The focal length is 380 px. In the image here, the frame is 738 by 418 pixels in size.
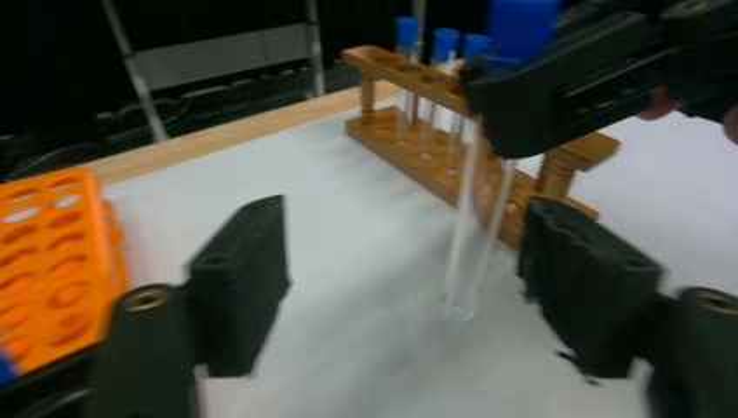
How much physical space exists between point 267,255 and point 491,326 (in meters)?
0.176

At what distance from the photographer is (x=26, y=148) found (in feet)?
5.238

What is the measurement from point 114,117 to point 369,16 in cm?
156.1

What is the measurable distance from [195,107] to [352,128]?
178.5 centimetres

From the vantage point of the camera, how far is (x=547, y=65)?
8.9cm

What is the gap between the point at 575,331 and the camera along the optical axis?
7.7 centimetres

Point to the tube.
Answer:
[474, 235]

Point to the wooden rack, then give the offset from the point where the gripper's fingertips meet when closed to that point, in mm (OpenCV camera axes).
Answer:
(418,148), offset (36, -64, 236)

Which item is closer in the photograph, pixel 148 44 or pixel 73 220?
pixel 73 220

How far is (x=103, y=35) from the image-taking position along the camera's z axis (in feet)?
5.362

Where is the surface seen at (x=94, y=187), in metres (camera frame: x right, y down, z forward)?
(-0.186, -0.015, 0.255)

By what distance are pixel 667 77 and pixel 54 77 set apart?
1.706 m

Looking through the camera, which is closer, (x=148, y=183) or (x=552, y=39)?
(x=552, y=39)

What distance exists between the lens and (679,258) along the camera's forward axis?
0.857 ft

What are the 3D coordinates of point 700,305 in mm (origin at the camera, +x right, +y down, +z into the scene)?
(54, 16, 61)

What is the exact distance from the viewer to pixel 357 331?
22.0 cm

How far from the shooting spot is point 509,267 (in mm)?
256

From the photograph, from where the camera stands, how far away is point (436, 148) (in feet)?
1.150

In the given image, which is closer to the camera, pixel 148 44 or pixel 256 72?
pixel 148 44
